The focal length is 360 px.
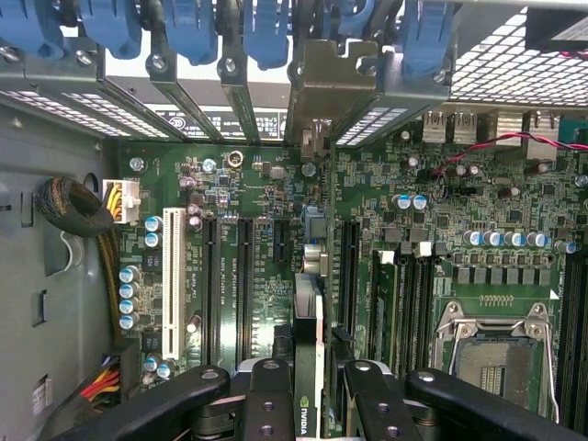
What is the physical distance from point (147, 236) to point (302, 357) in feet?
0.403

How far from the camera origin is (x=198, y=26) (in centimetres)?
8.7

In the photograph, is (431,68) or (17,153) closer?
(431,68)

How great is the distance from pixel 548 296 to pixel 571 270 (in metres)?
0.021

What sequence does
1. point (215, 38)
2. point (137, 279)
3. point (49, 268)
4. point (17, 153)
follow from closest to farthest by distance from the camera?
point (215, 38), point (17, 153), point (49, 268), point (137, 279)

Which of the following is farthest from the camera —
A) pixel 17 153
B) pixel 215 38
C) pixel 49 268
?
pixel 49 268

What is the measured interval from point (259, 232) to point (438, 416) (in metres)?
0.139

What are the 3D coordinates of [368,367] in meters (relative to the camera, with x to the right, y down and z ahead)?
(0.022, 0.042, 0.106)

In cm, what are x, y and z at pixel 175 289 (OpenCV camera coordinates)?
(-6.6, 3.7, 20.3)

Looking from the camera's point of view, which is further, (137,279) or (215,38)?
(137,279)

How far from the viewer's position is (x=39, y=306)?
15.1 cm

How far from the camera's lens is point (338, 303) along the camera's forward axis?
0.704 ft

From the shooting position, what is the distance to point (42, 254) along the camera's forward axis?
0.151m

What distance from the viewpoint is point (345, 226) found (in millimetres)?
212

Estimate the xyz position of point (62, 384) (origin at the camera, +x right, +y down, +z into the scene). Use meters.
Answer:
(-0.108, 0.075, 0.167)

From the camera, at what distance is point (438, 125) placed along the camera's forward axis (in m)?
0.197

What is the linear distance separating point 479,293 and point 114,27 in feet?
0.736

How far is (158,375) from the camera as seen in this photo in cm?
20.8

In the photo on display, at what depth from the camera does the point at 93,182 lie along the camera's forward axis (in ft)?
0.628

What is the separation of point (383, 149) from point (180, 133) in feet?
0.375

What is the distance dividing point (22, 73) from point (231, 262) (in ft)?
0.442

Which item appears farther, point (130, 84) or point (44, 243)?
point (44, 243)

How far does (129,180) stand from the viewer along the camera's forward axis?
0.206 metres
